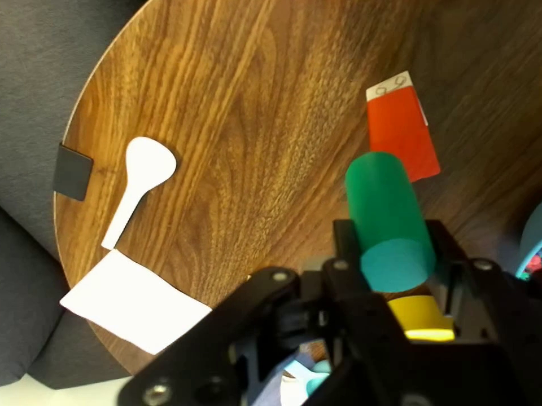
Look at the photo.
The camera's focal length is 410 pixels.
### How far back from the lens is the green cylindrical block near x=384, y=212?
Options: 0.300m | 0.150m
0.150m

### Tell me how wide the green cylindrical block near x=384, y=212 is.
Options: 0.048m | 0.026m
0.026m

